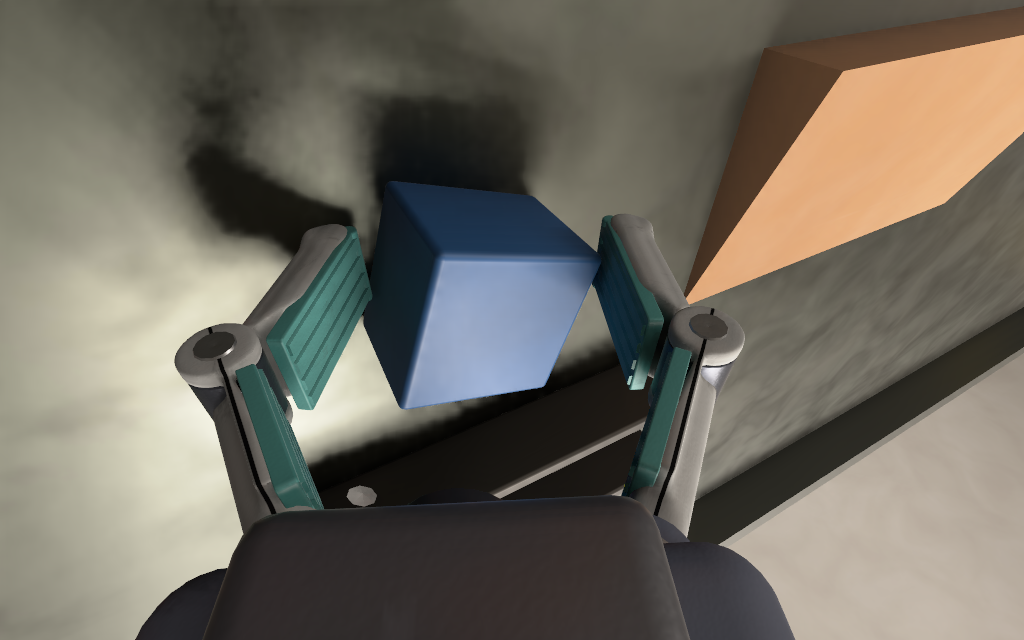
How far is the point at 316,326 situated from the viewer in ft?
0.37

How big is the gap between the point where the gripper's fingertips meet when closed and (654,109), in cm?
8.4

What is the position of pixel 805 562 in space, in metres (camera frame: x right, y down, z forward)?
(1.523, 1.258, 2.502)

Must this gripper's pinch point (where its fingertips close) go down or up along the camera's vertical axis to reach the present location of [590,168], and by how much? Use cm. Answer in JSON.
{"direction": "up", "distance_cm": 3.7}

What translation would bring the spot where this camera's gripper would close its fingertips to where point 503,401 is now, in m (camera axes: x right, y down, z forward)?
(0.007, 0.051, 0.088)

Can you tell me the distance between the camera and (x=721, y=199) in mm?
203

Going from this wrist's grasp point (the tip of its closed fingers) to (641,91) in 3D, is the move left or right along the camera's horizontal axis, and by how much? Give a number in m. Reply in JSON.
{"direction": "right", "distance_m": 0.052}

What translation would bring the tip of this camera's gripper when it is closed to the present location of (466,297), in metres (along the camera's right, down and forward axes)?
(-0.001, 0.008, -0.019)

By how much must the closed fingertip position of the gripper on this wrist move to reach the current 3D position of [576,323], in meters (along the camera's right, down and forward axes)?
(0.039, 0.015, 0.078)

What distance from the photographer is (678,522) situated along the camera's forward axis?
0.08m

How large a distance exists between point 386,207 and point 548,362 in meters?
0.07

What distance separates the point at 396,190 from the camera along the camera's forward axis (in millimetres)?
126

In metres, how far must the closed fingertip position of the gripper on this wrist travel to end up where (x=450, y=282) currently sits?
0.03

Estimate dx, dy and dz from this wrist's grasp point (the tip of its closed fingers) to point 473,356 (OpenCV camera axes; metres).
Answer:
(0.000, 0.024, -0.005)

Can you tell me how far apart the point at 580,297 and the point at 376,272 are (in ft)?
0.20

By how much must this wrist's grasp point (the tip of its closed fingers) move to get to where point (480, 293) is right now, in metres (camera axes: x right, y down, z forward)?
(0.003, 0.007, -0.018)

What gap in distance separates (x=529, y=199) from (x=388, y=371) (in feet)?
0.22

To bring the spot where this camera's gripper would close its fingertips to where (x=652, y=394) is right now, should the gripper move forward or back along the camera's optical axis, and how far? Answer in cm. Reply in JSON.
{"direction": "back", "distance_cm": 2.0}

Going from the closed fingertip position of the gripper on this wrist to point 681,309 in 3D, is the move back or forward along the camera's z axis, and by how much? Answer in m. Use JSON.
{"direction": "back", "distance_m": 0.030}

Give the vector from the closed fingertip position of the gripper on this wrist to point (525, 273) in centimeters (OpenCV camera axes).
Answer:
(1.4, 0.2, -1.5)
